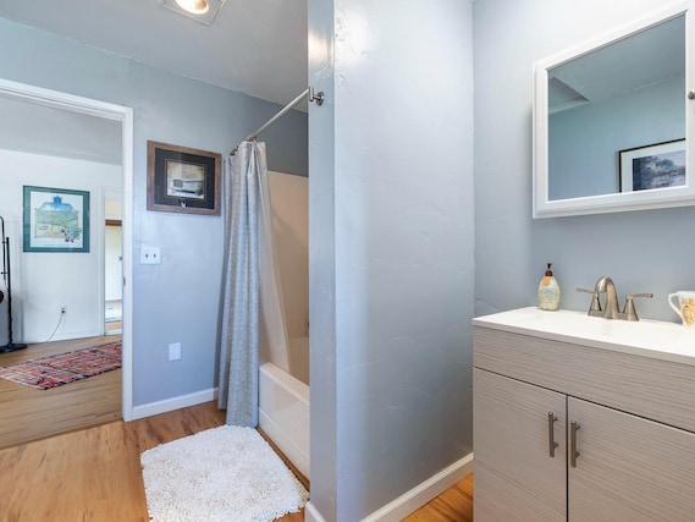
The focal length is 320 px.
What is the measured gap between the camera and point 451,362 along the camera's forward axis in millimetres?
1419

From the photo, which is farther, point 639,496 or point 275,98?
point 275,98

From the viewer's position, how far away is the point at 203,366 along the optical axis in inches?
92.7

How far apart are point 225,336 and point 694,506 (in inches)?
87.0

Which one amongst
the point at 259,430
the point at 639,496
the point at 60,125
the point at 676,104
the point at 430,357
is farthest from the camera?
the point at 60,125

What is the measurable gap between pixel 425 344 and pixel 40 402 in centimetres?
283

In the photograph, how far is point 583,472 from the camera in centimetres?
79

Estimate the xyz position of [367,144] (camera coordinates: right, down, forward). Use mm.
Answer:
(74, -418, 1154)

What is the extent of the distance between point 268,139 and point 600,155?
224cm

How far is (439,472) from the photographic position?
4.53 feet

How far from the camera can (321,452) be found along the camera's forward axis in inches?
45.6

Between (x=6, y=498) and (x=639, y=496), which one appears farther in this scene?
(x=6, y=498)

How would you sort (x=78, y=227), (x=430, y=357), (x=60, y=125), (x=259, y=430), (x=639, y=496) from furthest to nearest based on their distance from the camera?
(x=78, y=227) → (x=60, y=125) → (x=259, y=430) → (x=430, y=357) → (x=639, y=496)

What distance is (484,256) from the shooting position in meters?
1.49

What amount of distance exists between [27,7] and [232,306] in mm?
1841

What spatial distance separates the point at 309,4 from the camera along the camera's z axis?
3.94ft

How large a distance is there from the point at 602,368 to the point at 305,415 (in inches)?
46.9

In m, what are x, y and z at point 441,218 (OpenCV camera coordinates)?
(0.41, -0.19, 1.39)

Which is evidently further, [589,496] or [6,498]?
[6,498]

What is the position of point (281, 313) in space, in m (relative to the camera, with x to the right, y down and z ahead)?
(-0.40, 0.33, 2.02)

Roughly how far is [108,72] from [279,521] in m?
2.57

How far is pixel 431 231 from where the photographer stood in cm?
135

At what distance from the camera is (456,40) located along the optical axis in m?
1.45
